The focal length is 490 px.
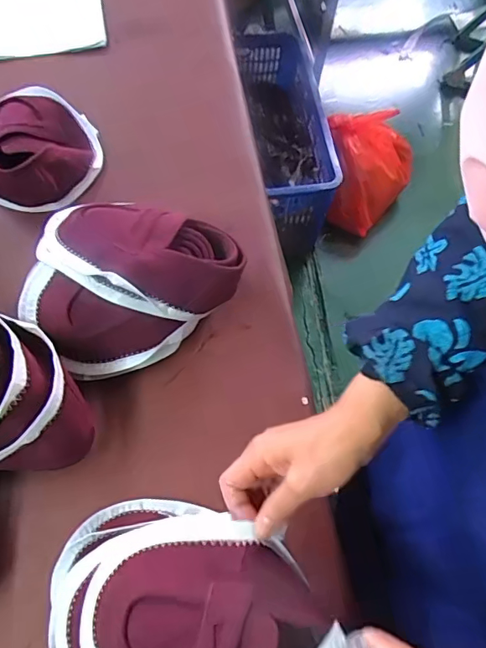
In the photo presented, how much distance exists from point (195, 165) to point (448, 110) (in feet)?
5.536

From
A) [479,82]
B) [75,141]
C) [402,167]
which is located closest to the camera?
[479,82]

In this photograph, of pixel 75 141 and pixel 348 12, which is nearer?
pixel 75 141

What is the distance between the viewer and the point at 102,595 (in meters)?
0.405

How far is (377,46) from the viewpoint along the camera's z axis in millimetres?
2367

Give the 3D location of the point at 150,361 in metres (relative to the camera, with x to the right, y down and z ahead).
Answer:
(-0.110, 0.045, 0.584)

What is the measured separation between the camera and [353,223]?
1657mm

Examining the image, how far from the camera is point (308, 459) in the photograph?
1.243 ft

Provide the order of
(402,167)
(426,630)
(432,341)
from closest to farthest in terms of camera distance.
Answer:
(432,341)
(426,630)
(402,167)

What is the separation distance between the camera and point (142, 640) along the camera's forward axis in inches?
14.84

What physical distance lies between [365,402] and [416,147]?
6.005 ft

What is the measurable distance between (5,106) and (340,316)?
1052 millimetres

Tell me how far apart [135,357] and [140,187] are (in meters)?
0.383

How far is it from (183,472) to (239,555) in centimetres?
18.2

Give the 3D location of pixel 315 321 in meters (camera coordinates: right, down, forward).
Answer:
(0.224, -0.006, 1.525)

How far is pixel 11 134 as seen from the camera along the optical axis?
705 millimetres

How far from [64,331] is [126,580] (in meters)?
0.268

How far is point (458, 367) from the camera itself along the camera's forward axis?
375 millimetres

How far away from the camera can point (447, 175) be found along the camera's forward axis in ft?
6.087

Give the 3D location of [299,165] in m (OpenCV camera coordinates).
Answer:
(0.175, -0.491, 1.537)

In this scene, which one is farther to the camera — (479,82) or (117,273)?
(117,273)

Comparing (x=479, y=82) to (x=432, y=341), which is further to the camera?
(x=432, y=341)

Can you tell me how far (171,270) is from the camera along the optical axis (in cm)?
53.4
